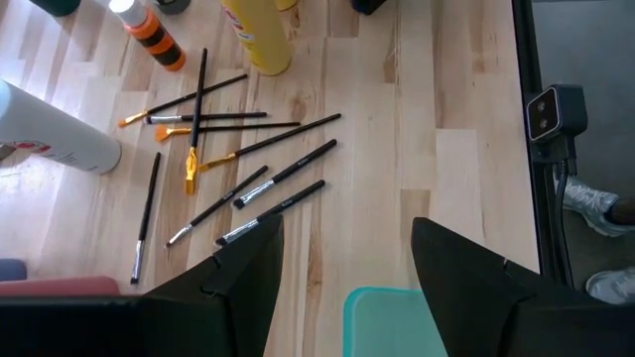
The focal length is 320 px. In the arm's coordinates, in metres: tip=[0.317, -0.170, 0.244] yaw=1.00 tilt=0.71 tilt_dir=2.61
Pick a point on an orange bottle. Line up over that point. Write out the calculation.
Orange bottle: pixel (142, 25)
Spot straight below the gripper: (340, 279)
Error right in the picture ≈ -0.205 m
Error up in the picture ≈ 0.257 m
Picture right, in the arm's axes = (cos(yaw), sin(yaw)) = (cos(1.00), sin(1.00)) = (0.540, 0.841)
Picture up, in the arm's axes = (-sin(yaw), cos(yaw)) = (-0.841, 0.540)
Move = error right × picture right + error up × picture up = -0.205 × (0.540, 0.841) + 0.257 × (-0.841, 0.540) = (-0.327, -0.034) m
Goal = tip + move = (0.317, -0.170) + (-0.327, -0.034) = (-0.010, -0.204) m
Length of the move = √((-0.327)² + (-0.034)²) = 0.329 m
Lined up to begin with (within 0.02 m)? 0.329 ≥ 0.02, so no
